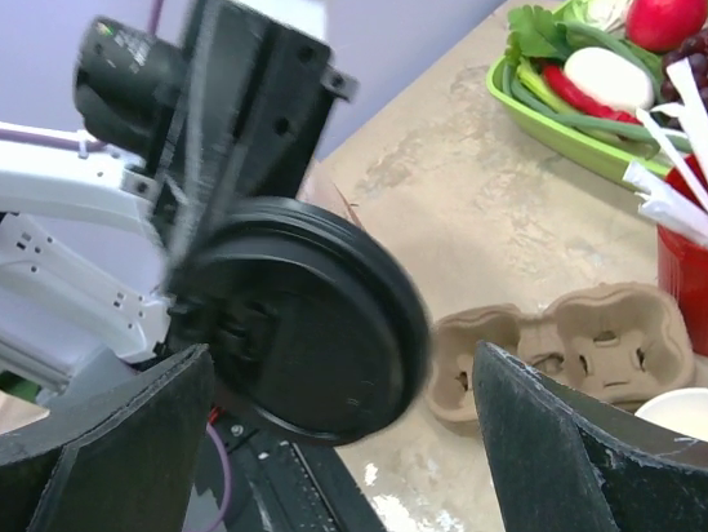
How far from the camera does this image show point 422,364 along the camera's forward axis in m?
0.149

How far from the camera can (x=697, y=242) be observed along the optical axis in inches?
13.60

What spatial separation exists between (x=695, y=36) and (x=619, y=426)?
1.964 feet

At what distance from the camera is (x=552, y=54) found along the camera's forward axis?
25.60 inches

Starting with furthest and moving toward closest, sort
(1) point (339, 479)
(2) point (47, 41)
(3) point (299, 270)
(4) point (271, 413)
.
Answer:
(2) point (47, 41), (1) point (339, 479), (4) point (271, 413), (3) point (299, 270)

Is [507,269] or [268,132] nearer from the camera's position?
[268,132]

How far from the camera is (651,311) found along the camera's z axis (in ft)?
1.350

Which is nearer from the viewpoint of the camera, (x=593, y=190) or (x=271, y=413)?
(x=271, y=413)

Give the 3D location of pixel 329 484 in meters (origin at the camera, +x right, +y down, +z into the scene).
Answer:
(-0.026, 0.233, 0.528)

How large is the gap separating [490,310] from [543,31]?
1.312ft

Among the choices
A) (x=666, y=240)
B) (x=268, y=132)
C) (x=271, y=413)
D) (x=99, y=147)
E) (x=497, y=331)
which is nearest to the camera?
(x=271, y=413)

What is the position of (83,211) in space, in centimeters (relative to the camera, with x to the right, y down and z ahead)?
(-19.5, -3.9, 36.2)

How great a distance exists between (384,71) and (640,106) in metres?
0.453

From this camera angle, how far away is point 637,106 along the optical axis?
55.1 cm

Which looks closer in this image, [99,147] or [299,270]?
[299,270]

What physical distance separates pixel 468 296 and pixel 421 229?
0.136m

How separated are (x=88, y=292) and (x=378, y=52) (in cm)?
61.7

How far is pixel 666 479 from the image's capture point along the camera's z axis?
0.187 ft

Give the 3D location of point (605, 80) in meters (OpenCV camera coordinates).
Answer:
(0.281, -0.206, 0.577)

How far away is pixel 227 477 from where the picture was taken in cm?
57.4

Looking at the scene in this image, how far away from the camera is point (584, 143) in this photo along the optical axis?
0.539 meters

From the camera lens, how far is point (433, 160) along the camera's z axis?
75.4 centimetres

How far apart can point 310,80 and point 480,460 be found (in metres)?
0.394
